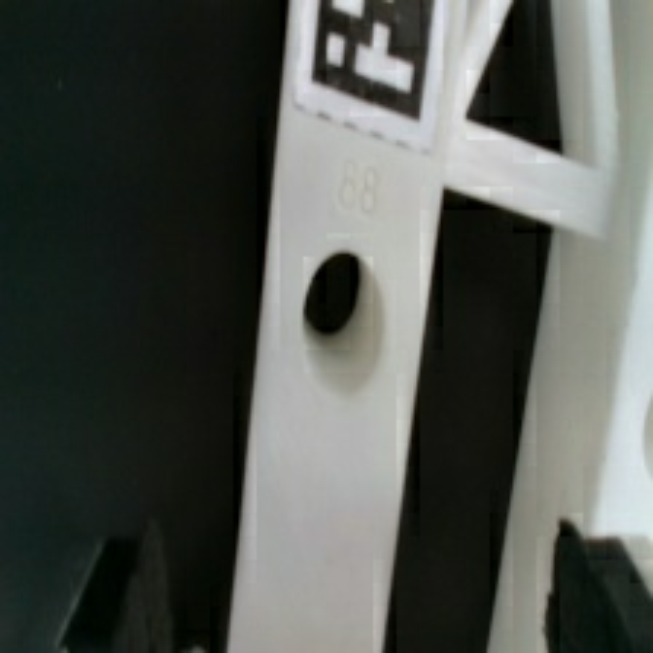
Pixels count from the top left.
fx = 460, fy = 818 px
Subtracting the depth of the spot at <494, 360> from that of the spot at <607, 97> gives -2.7 centimetres.
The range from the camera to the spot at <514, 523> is 12.5 centimetres.
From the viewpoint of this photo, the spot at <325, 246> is 8.4 centimetres away.
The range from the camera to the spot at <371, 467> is 9.1 centimetres.
